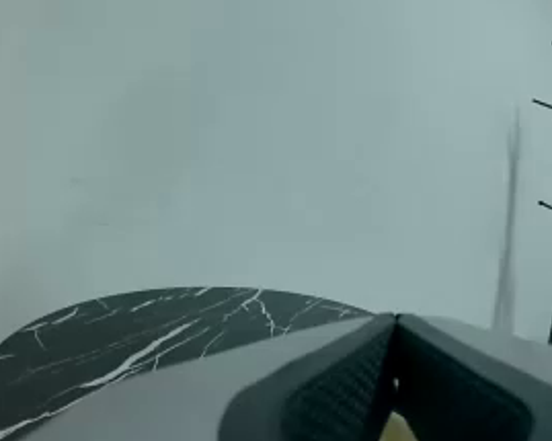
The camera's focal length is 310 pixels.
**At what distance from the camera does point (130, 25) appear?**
0.782 metres.

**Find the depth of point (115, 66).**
0.797 metres.

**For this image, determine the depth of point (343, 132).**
0.934 metres.

